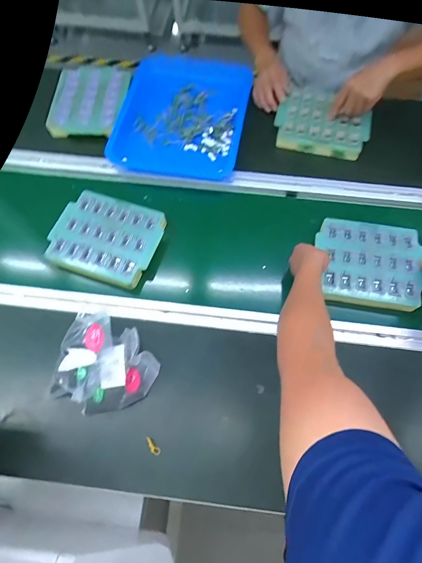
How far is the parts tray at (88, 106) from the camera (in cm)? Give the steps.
Edge pixels: (52, 136), (131, 70)
Real size ≈ 27.0 cm
Size in the image = sqrt((131 - 52)^2 + (136 - 70)^2) = 103 px
Focal length ≈ 310 px
Depth = focal length * real size / size in the image = 310 * 27.0 / 103 = 81.3 cm
